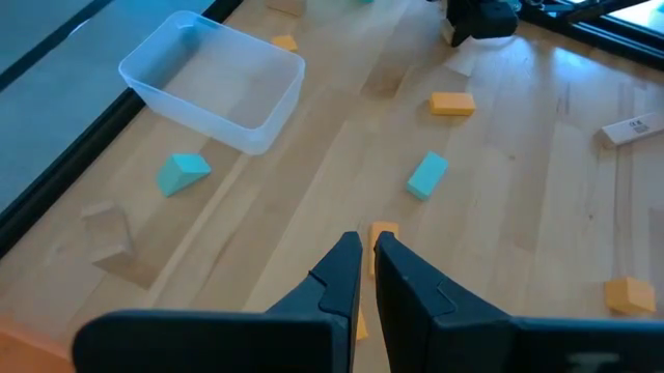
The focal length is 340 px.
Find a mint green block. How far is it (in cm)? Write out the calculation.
Pixel: (185, 167)
Endpoints: (157, 183), (201, 157)
Span in pixels = sqrt((201 - 157)**2 + (183 - 157)**2) = 51 px
Physical span ~ 5.7 cm
Depth = focal length * physical span / span in pixels = 340 * 5.7 / 51 = 38.0 cm
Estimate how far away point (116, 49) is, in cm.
155.6
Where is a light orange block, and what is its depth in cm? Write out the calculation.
Pixel: (448, 103)
Endpoints: (429, 103), (474, 104)
Span in pixels = sqrt((474 - 429)**2 + (104 - 103)**2) = 45 px
Physical span ~ 6.7 cm
Depth = focal length * physical span / span in pixels = 340 * 6.7 / 45 = 50.6 cm
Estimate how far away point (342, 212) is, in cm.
40.1
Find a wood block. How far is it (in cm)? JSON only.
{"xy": [639, 127], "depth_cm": 51.1}
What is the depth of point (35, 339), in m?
0.306
